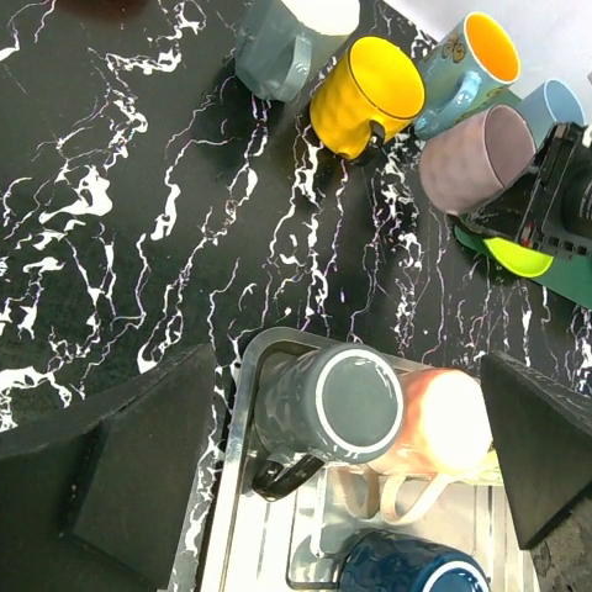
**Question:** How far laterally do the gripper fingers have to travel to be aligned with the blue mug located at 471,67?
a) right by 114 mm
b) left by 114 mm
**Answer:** a)

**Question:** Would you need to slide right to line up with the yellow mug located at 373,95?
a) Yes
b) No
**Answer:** a)

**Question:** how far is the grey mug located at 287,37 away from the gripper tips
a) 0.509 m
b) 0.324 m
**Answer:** b)

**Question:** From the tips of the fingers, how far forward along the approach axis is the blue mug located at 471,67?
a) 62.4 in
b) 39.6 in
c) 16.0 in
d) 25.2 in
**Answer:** c)

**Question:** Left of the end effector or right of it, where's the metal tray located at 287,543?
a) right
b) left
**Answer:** b)

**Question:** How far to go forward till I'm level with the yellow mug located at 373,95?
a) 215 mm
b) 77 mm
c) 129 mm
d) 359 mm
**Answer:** d)

